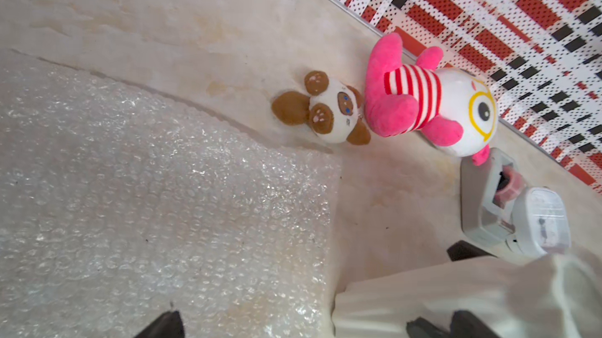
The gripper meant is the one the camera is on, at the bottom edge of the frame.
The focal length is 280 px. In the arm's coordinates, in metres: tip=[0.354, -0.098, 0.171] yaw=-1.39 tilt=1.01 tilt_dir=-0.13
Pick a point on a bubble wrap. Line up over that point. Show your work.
Bubble wrap: at (96, 206)
Going straight down, the gripper lands at: (224, 324)
Error right in the image ~ -0.106 m
Error up in the image ~ 0.075 m
Image right, in the arm's axes = (cos(yaw), sin(yaw)) = (cos(-1.39), sin(-1.39)) = (0.180, -0.984)
Image up, in the arm's axes = (-sin(yaw), cos(yaw)) = (0.984, 0.180)
Move = error right * image right + error up * image up = -0.106 * (0.180, -0.984) + 0.075 * (0.984, 0.180) = (0.055, 0.118) m
New position = tip + move = (0.354, -0.098) + (0.055, 0.118) = (0.409, 0.020) m
Distance to move = sqrt(0.055**2 + 0.118**2) = 0.130 m
Lined up already (within 0.02 m)? 0.130 >= 0.02, so no
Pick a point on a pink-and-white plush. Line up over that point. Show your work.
Pink-and-white plush: at (423, 98)
Going straight down, the gripper lands at: (224, 324)
Error right in the image ~ 0.184 m
Error up in the image ~ 0.218 m
Image right, in the arm's axes = (cos(yaw), sin(yaw)) = (cos(-1.39), sin(-1.39)) = (0.180, -0.984)
Image up, in the arm's axes = (-sin(yaw), cos(yaw)) = (0.984, 0.180)
Move = error right * image right + error up * image up = 0.184 * (0.180, -0.984) + 0.218 * (0.984, 0.180) = (0.248, -0.142) m
New position = tip + move = (0.354, -0.098) + (0.248, -0.142) = (0.602, -0.240) m
Distance to move = sqrt(0.248**2 + (-0.142)**2) = 0.286 m
Lined up already (within 0.02 m)? 0.286 >= 0.02, so no
